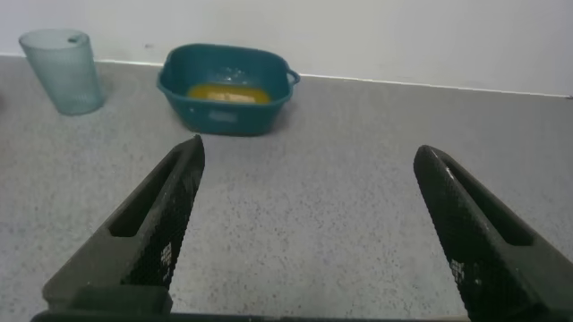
The point at 549,199 is how far from the camera? Use a full sentence. Looking through the camera, the point at 549,199 is about 47.0 centimeters away.
Does the point at 194,231 fall at a range of less than 20 centimeters from the camera? True or false? false
what is distance of the point at 100,268 to the camera
Use a full sentence. The camera is separated from the point at 100,268 by 6.7 centimeters.
The point at 403,44 — depth? Use a full sentence. Measured from the camera, the point at 403,44 is 67.7 centimeters away.
The point at 430,287 is how far from the camera? Tell me briefly. The point at 430,287 sits 32.3 centimeters from the camera.
camera to the point at 141,136 distance pls
Use a full sentence. The picture puts the point at 141,136 at a depth of 45.1 centimeters.
